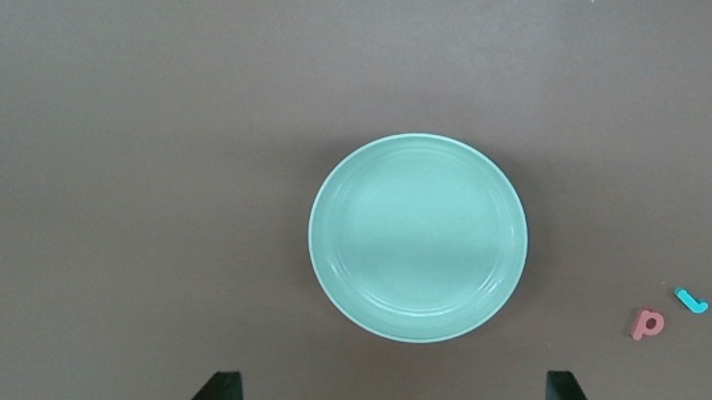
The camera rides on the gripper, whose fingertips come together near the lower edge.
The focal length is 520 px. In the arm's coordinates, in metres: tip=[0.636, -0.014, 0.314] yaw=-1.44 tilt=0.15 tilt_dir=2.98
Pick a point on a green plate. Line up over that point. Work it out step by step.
Green plate: at (419, 228)
Where the gripper would land: (431, 177)
Error right in the image ≈ -0.011 m
Error up in the image ≈ -0.049 m
Image right, in the arm's axes = (cos(yaw), sin(yaw)) = (cos(-1.44), sin(-1.44)) = (0.130, -0.991)
Image up, in the arm's axes = (-sin(yaw), cos(yaw)) = (0.991, 0.130)
Move = error right * image right + error up * image up = -0.011 * (0.130, -0.991) + (-0.049) * (0.991, 0.130) = (-0.050, 0.005) m
Target = tip + move = (0.636, -0.014) + (-0.050, 0.005) = (0.586, -0.009) m
Length of the move = sqrt((-0.050)^2 + 0.005^2) = 0.050 m
Already lined up (within 0.02 m)? 0.050 >= 0.02, so no
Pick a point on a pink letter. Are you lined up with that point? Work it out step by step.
Pink letter: at (650, 322)
Where the gripper would land: (431, 177)
Error right in the image ≈ 0.211 m
Error up in the image ≈ -0.148 m
Image right, in the arm's axes = (cos(yaw), sin(yaw)) = (cos(-1.44), sin(-1.44)) = (0.130, -0.991)
Image up, in the arm's axes = (-sin(yaw), cos(yaw)) = (0.991, 0.130)
Move = error right * image right + error up * image up = 0.211 * (0.130, -0.991) + (-0.148) * (0.991, 0.130) = (-0.119, -0.228) m
Target = tip + move = (0.636, -0.014) + (-0.119, -0.228) = (0.517, -0.242) m
Length of the move = sqrt((-0.119)^2 + (-0.228)^2) = 0.257 m
Lined up (within 0.02 m)? 0.257 >= 0.02, so no
